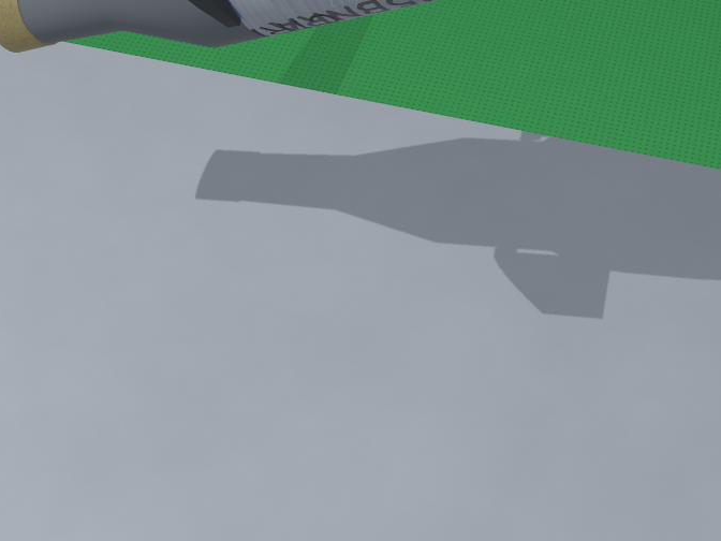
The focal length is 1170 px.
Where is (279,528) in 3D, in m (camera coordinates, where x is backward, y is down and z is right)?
(-0.461, 0.102, -0.032)

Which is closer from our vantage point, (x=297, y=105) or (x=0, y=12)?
(x=0, y=12)

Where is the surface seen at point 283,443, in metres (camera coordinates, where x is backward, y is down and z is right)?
(-0.485, 0.072, -0.032)

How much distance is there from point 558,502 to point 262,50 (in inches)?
60.46

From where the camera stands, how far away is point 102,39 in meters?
1.944

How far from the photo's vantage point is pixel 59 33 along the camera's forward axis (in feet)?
1.538

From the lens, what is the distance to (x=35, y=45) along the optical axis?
47.9 cm

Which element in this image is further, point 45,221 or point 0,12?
point 45,221

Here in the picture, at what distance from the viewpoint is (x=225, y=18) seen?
16.32 inches

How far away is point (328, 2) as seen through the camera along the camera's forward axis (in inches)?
16.18

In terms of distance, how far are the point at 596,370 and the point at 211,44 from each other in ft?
0.695

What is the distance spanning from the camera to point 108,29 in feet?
1.517

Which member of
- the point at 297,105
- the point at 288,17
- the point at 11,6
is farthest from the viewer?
the point at 297,105

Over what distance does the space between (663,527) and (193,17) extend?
26.5cm

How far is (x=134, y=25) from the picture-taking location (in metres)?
0.449

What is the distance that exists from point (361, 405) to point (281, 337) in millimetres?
50

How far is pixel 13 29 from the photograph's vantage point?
1.545 feet

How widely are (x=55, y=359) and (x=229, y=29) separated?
0.176 meters

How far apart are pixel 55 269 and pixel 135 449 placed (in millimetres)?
109

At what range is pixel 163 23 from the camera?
17.19 inches

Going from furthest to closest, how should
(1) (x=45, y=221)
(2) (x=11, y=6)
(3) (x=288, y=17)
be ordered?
1. (1) (x=45, y=221)
2. (2) (x=11, y=6)
3. (3) (x=288, y=17)

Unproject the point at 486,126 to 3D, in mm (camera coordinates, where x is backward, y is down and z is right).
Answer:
(-598, -74, 65)
